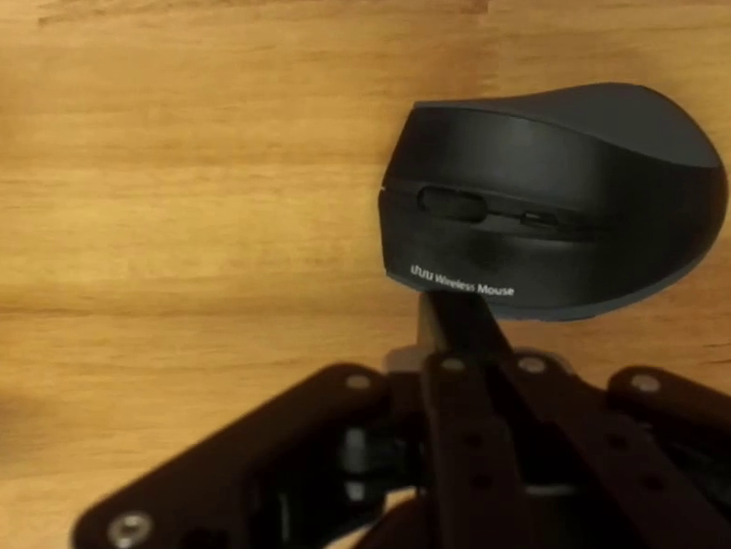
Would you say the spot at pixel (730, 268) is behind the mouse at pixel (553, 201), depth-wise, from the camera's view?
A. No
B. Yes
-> B.
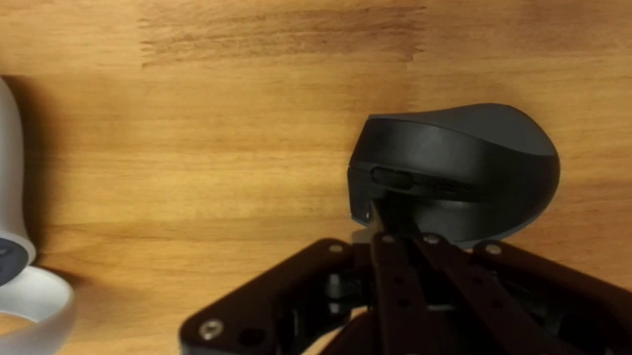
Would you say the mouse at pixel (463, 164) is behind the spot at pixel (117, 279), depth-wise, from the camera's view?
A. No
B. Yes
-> A.
